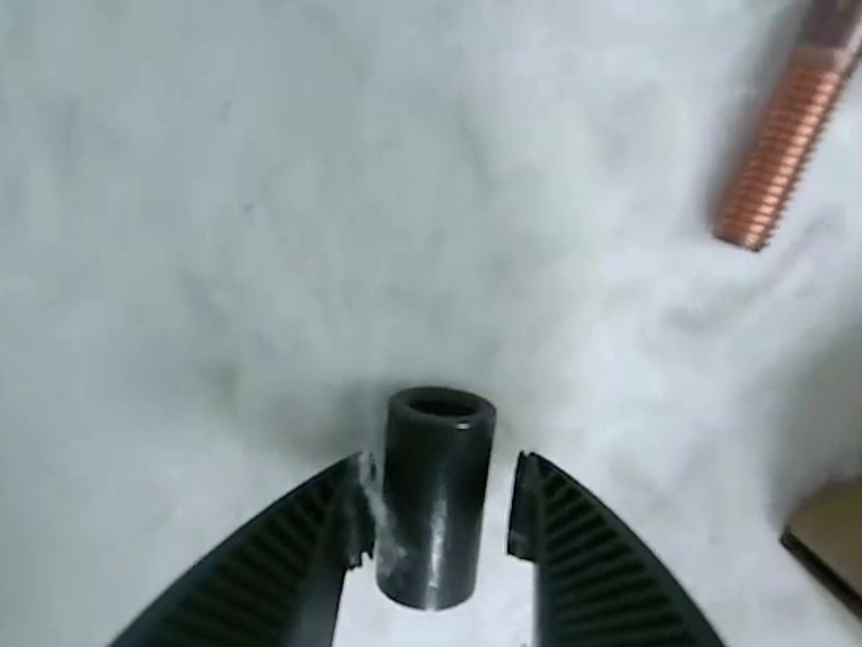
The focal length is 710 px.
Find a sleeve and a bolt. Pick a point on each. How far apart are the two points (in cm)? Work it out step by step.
Sleeve: at (440, 504), depth ≈ 12.0 cm
Bolt: at (784, 135), depth ≈ 10.7 cm
Offset across the image ≈ 7.8 cm
Depth offset = 12.0 − 10.7 = 1.3 cm
Straight-line distance = √(offset across the image² + depth offset²) = √(7.8² + 1.3²) = 7.9 cm
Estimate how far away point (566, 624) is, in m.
0.087
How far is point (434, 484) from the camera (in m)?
0.120
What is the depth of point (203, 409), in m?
0.133
